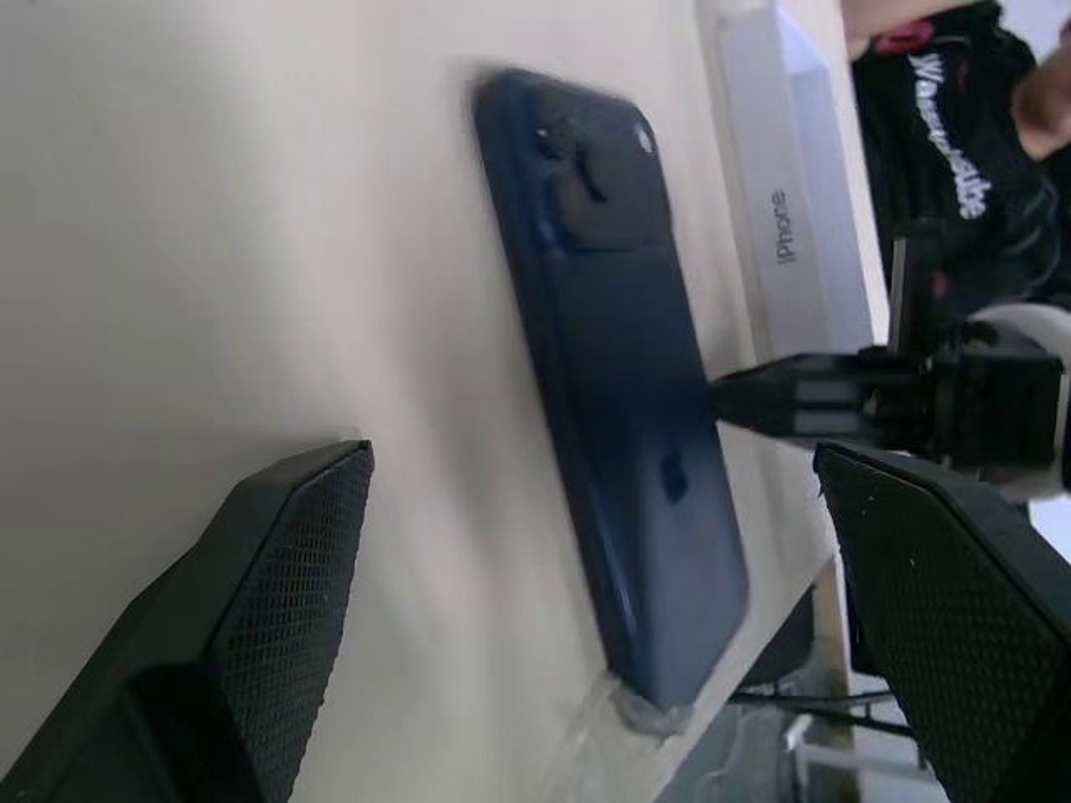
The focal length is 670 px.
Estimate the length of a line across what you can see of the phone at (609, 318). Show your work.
Real span ≈ 15.5 cm
Opposite edges: (552, 79), (698, 693)
Apparent span = √((698 − 552)² + (693 − 79)²) = 631 px
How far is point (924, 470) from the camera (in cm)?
7.9
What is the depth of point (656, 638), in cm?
15.9
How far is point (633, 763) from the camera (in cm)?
16.3
